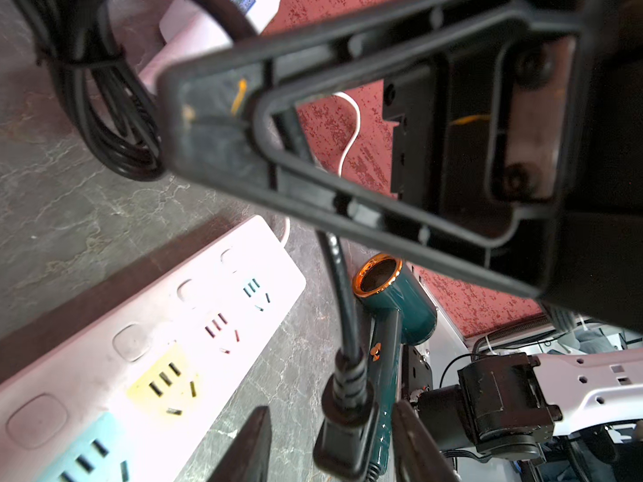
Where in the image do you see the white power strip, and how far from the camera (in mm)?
(84, 366), 134 mm

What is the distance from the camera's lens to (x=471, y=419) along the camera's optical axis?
300 millimetres

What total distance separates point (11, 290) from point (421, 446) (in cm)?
19.4

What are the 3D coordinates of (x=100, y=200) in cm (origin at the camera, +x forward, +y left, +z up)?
(20.1, 14.4, 2.5)

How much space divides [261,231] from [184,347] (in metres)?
0.114

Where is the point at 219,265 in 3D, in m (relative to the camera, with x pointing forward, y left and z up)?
(0.213, 0.072, -0.016)

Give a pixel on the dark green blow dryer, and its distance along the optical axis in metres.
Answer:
[396, 306], 0.369 metres

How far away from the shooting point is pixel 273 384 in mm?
241

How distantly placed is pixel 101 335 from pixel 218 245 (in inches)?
3.55

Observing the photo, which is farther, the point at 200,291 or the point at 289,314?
the point at 289,314

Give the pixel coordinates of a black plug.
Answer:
(346, 440)

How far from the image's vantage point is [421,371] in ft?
1.406

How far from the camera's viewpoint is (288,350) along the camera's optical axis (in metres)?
0.269

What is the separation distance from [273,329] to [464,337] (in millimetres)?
626

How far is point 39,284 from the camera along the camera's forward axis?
15.9 centimetres

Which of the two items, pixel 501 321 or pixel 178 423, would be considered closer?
pixel 178 423

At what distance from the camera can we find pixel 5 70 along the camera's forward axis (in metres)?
0.192

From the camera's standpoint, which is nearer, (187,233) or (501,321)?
(187,233)

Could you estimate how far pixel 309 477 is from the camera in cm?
22.9

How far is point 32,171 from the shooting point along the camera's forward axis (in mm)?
179
